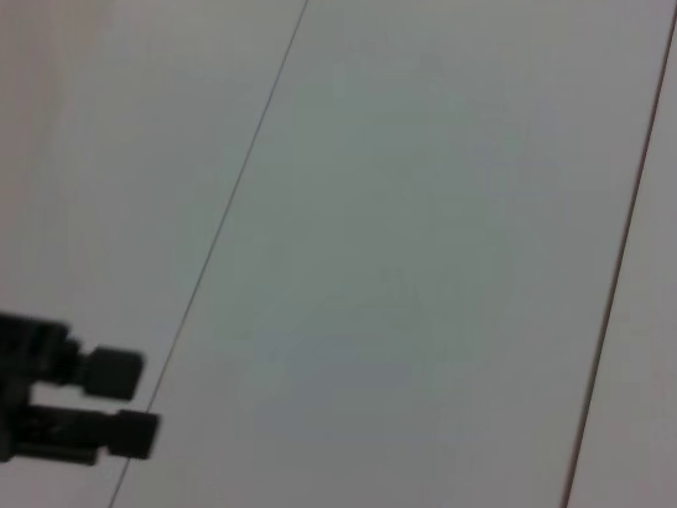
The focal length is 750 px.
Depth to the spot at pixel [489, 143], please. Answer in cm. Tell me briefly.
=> The camera is 57.2 cm from the spot at pixel [489, 143].
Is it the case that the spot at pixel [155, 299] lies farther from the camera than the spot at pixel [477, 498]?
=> yes
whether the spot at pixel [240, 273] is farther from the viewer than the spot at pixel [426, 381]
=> yes
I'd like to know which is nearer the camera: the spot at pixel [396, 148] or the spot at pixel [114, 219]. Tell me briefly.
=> Closer: the spot at pixel [396, 148]
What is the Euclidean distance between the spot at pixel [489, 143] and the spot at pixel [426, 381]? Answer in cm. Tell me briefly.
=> Roughly 18.8 cm in a straight line.
